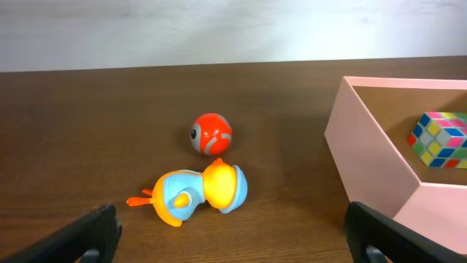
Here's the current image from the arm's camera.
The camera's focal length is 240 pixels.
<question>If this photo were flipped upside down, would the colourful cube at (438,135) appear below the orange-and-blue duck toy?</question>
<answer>yes</answer>
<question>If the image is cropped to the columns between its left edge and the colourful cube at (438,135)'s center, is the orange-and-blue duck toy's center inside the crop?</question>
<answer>yes</answer>
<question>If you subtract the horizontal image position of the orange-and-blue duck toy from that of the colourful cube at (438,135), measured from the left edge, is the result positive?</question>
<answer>yes</answer>
